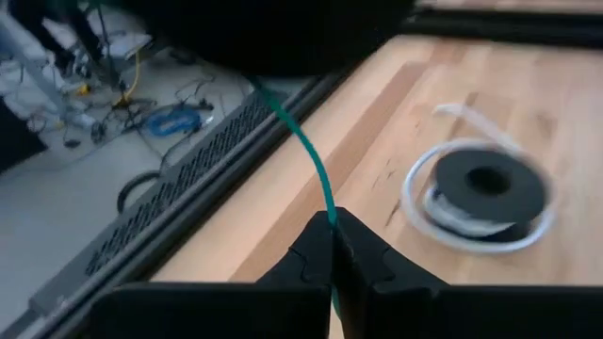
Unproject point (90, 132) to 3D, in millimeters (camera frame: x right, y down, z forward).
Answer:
(-1322, -249, 1875)

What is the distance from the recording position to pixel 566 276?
178 millimetres

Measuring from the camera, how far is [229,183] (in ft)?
0.857

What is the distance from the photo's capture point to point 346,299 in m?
0.080

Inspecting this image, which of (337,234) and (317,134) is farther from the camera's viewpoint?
(317,134)

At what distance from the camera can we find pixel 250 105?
0.726 meters

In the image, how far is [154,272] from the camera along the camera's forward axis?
8.69 inches

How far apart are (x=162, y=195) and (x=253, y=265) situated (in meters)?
0.394

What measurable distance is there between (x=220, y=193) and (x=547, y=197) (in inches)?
8.98

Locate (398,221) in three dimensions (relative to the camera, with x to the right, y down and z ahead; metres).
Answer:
(0.069, 0.036, 0.223)

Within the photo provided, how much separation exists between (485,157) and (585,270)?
0.086 m

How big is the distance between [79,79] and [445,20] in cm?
297.1

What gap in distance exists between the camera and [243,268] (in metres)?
0.215

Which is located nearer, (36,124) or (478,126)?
(478,126)

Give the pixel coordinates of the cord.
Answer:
(314, 154)

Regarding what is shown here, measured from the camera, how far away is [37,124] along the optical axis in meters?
1.954

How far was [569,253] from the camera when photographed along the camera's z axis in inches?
7.37

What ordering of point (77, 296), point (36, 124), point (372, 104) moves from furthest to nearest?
point (36, 124) > point (372, 104) > point (77, 296)
